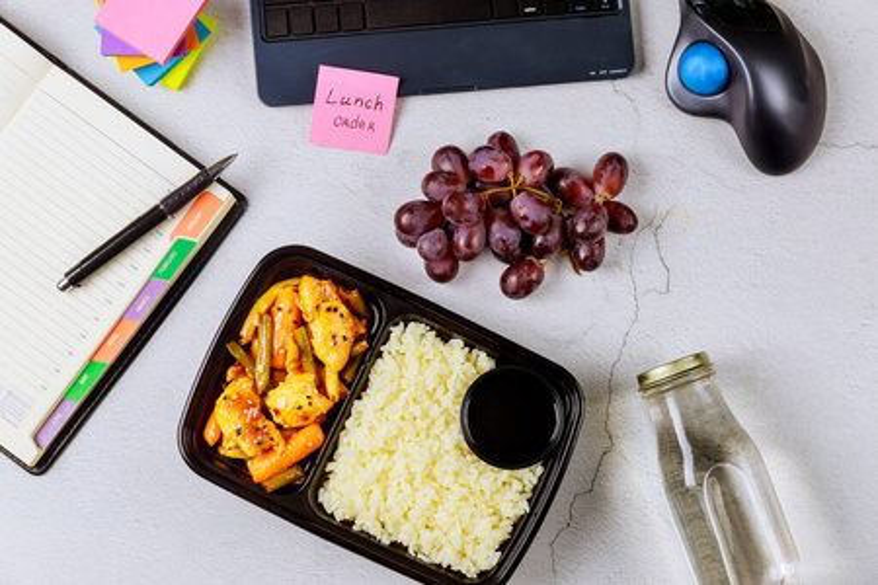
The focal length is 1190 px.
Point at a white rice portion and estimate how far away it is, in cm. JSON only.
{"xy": [424, 459], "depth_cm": 79.8}
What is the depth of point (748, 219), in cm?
86.9
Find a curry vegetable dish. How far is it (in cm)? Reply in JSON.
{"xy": [287, 377], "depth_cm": 81.1}
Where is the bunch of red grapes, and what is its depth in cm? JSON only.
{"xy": [514, 213], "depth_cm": 81.4}
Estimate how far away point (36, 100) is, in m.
0.859
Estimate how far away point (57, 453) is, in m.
0.852
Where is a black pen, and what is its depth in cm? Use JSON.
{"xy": [145, 223], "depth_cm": 84.4}
